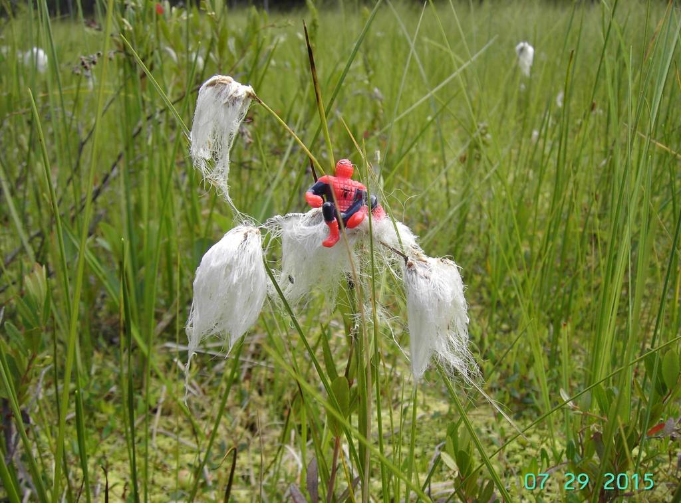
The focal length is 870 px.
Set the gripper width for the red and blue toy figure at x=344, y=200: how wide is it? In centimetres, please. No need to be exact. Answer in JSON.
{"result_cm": 2}
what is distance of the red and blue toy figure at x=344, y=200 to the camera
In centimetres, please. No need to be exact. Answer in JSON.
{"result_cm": 26}
